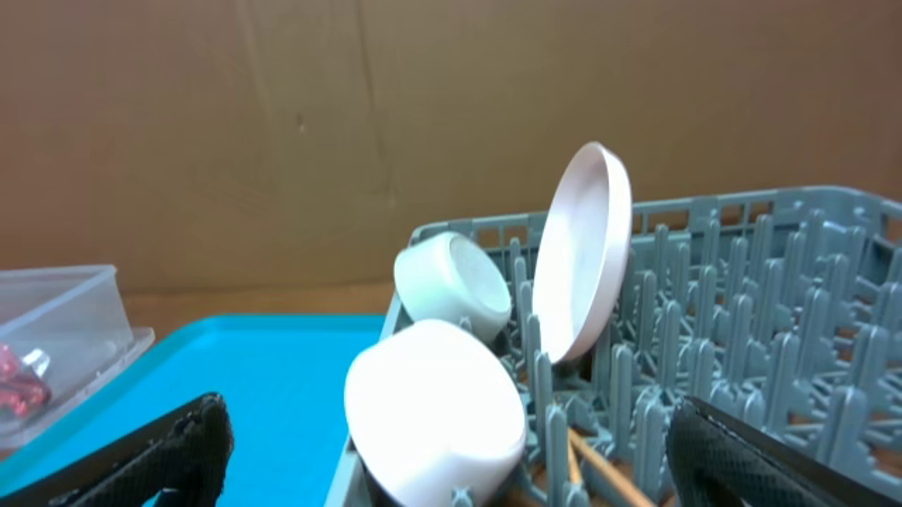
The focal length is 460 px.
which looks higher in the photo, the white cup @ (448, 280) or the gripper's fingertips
The white cup @ (448, 280).
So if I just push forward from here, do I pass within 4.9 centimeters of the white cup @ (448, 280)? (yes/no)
No
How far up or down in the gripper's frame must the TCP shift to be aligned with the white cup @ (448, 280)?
Down by 0.103 meters.
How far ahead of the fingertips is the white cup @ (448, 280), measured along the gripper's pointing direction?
0.252 meters.
